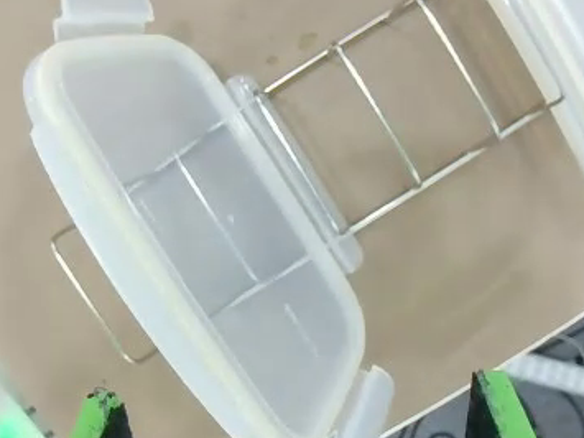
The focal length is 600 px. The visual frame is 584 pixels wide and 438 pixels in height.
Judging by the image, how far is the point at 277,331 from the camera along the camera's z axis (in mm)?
237

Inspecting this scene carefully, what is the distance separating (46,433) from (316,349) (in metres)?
0.409

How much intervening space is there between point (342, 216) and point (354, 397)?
11.0 centimetres

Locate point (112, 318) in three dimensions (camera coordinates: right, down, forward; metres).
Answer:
(-0.112, 0.061, 0.358)

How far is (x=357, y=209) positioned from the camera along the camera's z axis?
334mm

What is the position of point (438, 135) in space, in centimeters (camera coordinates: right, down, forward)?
(8.1, -4.7, 32.5)

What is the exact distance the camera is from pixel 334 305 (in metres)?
0.297

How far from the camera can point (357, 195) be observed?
0.333 m

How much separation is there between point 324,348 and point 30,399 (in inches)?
9.28

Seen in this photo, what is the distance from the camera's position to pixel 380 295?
340 mm

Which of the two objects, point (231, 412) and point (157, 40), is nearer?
point (231, 412)

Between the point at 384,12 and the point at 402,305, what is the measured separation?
0.548 ft

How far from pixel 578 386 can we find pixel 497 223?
3.525ft

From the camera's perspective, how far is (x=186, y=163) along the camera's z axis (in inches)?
9.70

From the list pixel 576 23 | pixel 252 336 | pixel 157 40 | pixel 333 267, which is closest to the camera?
pixel 576 23

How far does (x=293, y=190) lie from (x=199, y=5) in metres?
0.120

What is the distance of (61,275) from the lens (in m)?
0.358

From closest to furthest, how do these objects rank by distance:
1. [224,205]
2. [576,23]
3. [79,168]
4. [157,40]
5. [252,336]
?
[576,23] < [79,168] < [252,336] < [224,205] < [157,40]

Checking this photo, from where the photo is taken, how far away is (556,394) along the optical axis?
122.0 centimetres

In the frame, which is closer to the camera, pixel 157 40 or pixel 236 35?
pixel 157 40

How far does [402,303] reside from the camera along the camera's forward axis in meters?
0.339

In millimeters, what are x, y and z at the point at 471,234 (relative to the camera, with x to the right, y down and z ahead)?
(102, 8, 330)

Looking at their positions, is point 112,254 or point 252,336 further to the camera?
point 252,336
